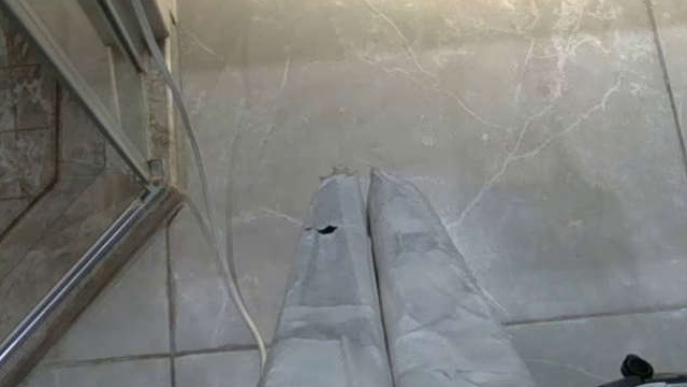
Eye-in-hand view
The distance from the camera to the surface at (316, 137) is 795 mm.
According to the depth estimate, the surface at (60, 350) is 696 mm from the camera.
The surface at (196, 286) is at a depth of 734 mm.
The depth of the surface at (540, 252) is 765 mm.
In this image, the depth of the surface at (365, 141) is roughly 796 mm.
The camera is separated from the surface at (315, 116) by 802 mm.
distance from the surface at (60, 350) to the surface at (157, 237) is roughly 156 mm
